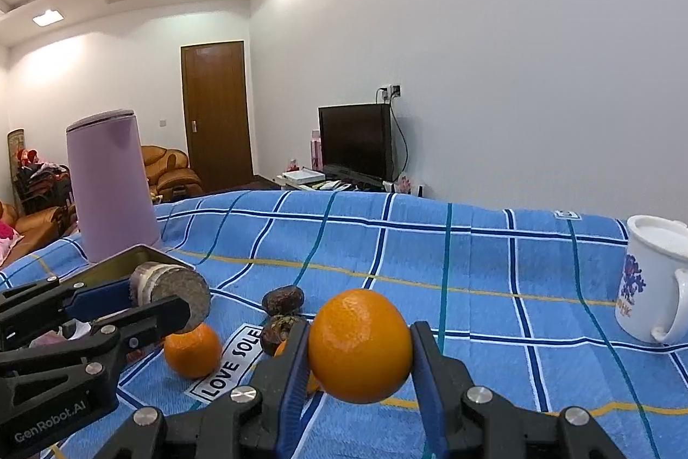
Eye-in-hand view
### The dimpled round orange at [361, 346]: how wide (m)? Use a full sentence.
The real-world width of the dimpled round orange at [361, 346] is close to 0.034 m.

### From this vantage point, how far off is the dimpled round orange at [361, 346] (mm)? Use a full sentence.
The depth of the dimpled round orange at [361, 346] is 99 mm.

